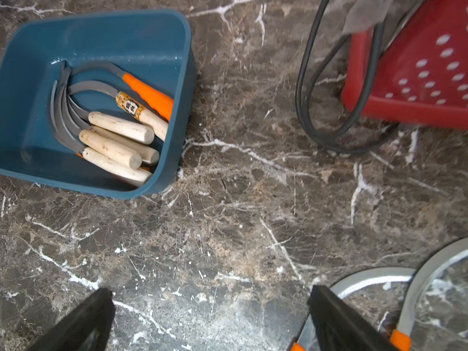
**Question:** Looking at the picture, is the dark teal storage box at (x=142, y=40) to the right or to the left of the fingertips?
**Answer:** Left.

**Question:** Could the fingertips reach the orange sickle handle at (x=160, y=102) only by traveling more than 5 inches in a straight line? True or false?
**Answer:** True.

**Question:** Taking the dark teal storage box at (x=142, y=40) as the starting point, is the orange sickle handle at (x=160, y=102) up or down in the frame?
**Answer:** Down.

